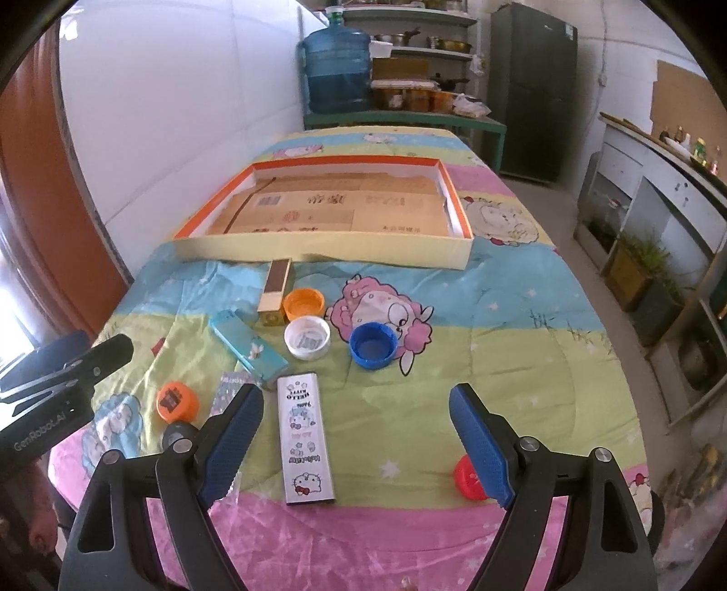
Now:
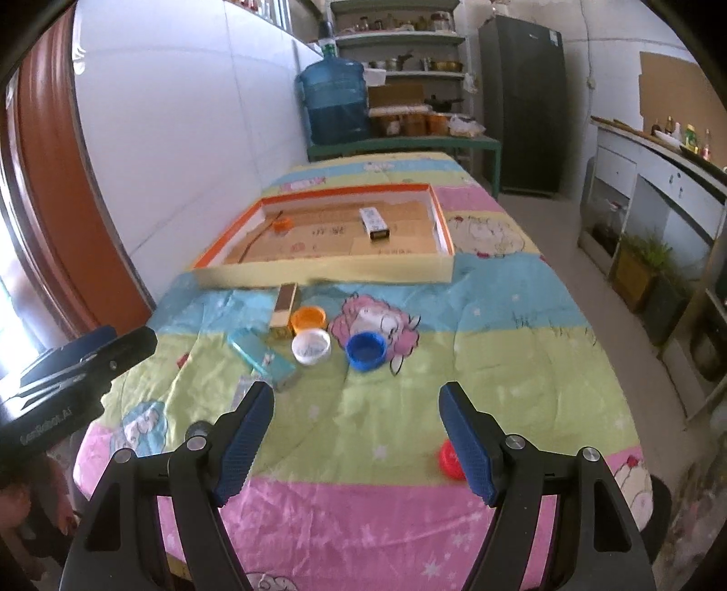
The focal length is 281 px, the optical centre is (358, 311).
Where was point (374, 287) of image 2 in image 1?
[379, 268]
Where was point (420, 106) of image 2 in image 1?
[425, 82]
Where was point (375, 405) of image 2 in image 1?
[383, 412]
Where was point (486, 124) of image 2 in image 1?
[490, 107]
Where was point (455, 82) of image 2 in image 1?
[461, 62]
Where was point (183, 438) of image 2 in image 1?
[161, 440]
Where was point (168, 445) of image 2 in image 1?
[144, 448]
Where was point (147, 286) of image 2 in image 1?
[124, 258]
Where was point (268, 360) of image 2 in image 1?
[256, 351]
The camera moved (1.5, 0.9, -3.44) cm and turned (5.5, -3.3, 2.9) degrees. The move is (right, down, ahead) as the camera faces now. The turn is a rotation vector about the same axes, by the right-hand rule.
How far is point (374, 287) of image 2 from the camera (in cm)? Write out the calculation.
In image 1: (379, 268)
Lens distortion: small
Corrected for the turn = (379, 268) rotated by (-5.5, 3.3, -2.9) degrees = (394, 294)
Parallax in x = 394 − 374 = 20 px
Pixels from centre = 394 − 358 = 36 px
Depth = (focal length × move right − pixels from centre × move ahead) / parallax = (281 × 1.5 − 36 × (-3.44)) / 20 = (421.5 − (-123.84)) / 20 = 545.34 / 20 = 27.3 cm
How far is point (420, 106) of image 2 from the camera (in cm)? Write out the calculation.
In image 1: (425, 82)
Lens distortion: too large to triangulate
Depth ≈ 92.3 cm
